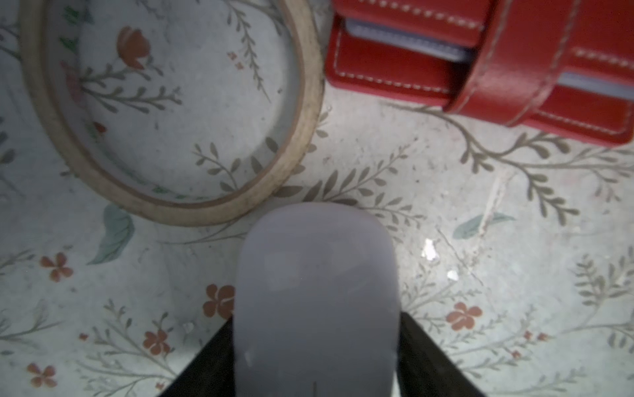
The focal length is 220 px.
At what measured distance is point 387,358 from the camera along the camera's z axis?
7.1cm

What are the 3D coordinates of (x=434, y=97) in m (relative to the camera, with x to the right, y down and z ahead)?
(0.035, -0.028, 0.067)

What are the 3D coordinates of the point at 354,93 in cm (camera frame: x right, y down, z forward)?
(1.3, -3.4, 7.8)

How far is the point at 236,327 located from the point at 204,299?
0.03 meters

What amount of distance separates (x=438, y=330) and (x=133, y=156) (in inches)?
5.50

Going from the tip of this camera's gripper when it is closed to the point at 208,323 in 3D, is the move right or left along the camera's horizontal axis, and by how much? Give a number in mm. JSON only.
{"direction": "left", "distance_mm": 46}

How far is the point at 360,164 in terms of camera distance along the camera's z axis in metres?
0.08

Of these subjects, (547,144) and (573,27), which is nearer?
(573,27)

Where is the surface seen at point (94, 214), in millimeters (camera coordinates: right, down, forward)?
(-87, 6, 86)

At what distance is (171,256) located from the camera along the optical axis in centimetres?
9.0

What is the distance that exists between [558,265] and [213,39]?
15.5cm

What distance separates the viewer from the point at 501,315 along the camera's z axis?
0.10 metres

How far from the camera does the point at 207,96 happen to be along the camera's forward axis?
0.08 metres

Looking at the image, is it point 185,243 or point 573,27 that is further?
point 185,243

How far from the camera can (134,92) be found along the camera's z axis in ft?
0.26

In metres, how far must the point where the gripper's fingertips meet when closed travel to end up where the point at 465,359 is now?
0.07

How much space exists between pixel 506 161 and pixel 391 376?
0.08 metres

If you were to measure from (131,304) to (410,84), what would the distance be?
133mm

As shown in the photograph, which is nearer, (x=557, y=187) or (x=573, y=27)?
(x=573, y=27)

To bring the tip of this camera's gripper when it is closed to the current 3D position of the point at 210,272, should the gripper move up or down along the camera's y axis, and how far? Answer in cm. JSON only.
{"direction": "up", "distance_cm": 2.2}

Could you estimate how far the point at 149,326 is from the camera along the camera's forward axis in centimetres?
9.6

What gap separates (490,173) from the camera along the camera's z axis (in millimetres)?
84

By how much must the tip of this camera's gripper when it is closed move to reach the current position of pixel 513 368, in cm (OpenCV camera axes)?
(9.0, 2.2, 0.6)

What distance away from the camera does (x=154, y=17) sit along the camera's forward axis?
0.07m

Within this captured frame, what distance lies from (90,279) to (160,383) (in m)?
0.05
